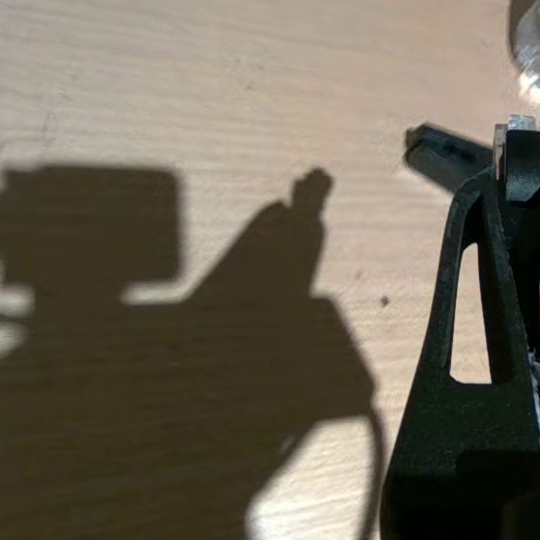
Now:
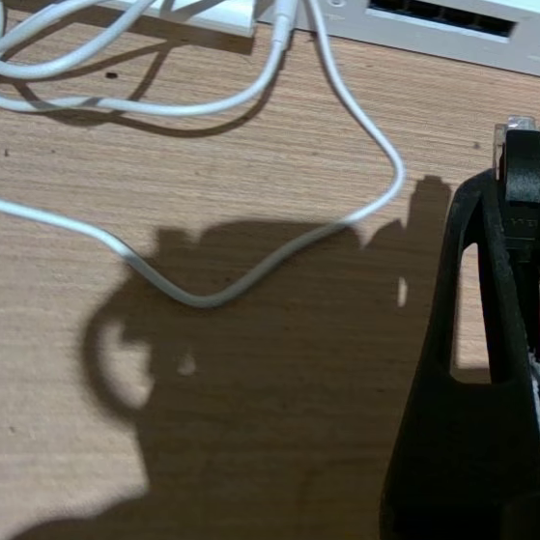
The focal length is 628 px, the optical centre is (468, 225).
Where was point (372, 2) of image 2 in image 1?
out of view
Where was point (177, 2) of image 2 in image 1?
out of view
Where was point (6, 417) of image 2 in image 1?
out of view
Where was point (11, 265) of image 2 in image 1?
out of view
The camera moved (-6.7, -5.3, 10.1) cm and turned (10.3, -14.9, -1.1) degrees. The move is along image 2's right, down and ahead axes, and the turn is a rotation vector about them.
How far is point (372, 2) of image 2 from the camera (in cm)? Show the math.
In image 1: out of view, so can't triangulate
Depth by eye ≈ 23.4 cm
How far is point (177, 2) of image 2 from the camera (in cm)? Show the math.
In image 1: out of view, so can't triangulate
Depth by eye ≈ 19.8 cm
